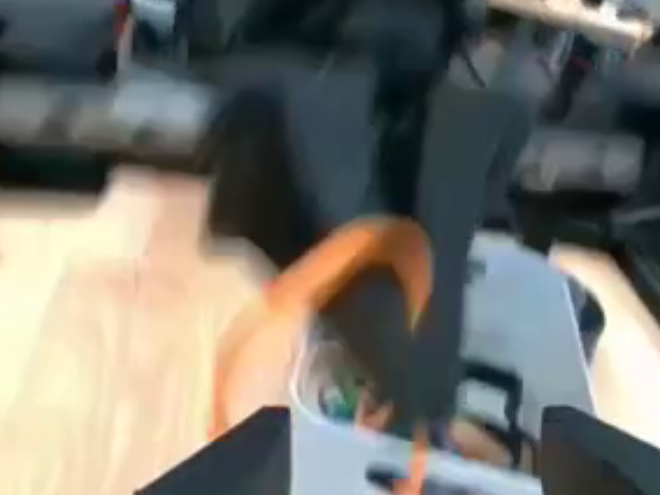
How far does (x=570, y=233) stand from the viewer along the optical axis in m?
0.67

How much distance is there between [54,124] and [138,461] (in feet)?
0.73

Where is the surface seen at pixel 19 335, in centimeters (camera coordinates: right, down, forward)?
(-16.5, 4.7, 39.8)

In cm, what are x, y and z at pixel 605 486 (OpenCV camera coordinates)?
(3.1, 2.7, 8.2)

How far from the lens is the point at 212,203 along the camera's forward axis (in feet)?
0.58

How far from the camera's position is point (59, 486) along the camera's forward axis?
1.059ft

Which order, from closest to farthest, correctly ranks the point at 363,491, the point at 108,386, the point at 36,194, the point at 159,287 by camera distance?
the point at 36,194, the point at 363,491, the point at 108,386, the point at 159,287

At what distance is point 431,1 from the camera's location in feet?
0.62

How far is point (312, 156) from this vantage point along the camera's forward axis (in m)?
0.16

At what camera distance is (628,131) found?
20.5cm

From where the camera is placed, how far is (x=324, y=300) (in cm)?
15.5

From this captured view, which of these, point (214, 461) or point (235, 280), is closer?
point (214, 461)

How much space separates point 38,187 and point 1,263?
0.29 metres

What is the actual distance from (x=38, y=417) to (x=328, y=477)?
14.9 centimetres

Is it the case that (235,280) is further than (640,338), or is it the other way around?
(640,338)

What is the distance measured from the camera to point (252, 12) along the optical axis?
188 mm

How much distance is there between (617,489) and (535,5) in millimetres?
2325

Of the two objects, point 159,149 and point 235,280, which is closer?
point 159,149

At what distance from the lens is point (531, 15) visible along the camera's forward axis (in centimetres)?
218.2

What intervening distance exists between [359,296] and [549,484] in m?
0.06

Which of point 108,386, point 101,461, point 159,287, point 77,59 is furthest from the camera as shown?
point 159,287

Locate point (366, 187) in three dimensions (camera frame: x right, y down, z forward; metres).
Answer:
(0.008, -0.013, 0.161)

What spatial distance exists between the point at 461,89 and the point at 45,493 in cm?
25.5
